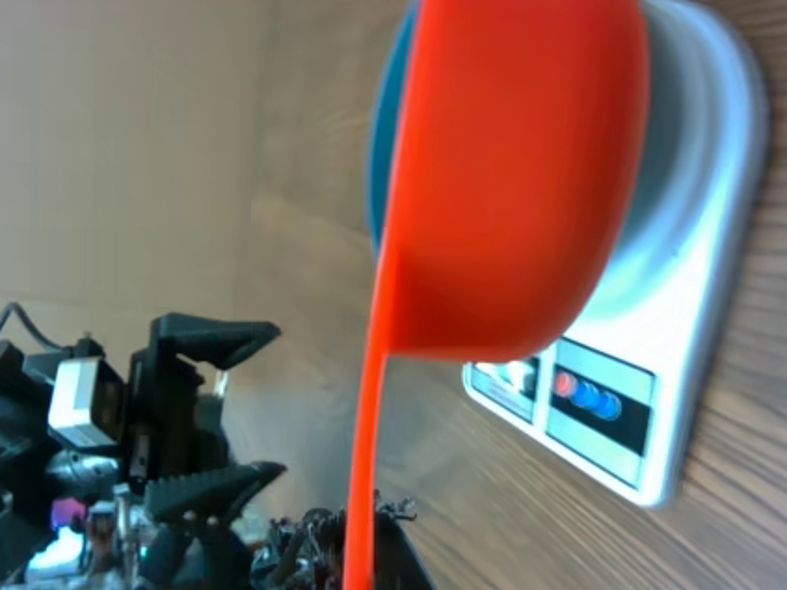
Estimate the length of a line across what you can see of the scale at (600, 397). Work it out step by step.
Real span ≈ 19.5 cm
Opposite edges: (557, 452), (750, 53)
Apparent span = √((750 - 557)² + (452 - 53)²) = 443 px
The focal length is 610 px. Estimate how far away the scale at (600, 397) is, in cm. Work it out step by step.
Distance = focal length · real span / apparent span = 610 · 19.5 / 443 = 26.9 cm
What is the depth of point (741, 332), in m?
0.24
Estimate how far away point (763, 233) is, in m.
0.24
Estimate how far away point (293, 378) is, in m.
0.76
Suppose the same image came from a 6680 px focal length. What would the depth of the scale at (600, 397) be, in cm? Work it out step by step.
Distance = focal length · real span / apparent span = 6680 · 19.5 / 443 = 294.0 cm
